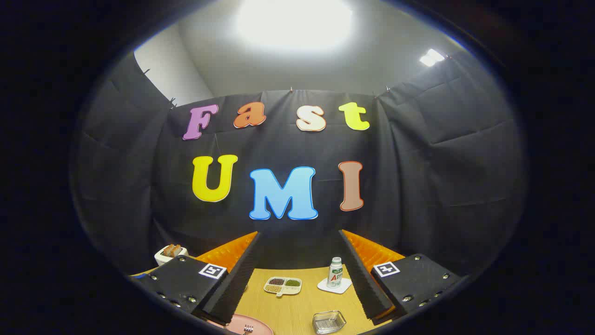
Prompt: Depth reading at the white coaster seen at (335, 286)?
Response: ~0.438 m.

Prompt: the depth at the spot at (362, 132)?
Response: ~0.884 m.

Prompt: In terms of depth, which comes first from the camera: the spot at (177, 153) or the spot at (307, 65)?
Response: The spot at (177, 153).

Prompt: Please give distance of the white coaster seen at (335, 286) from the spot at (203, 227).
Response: ~0.775 m.

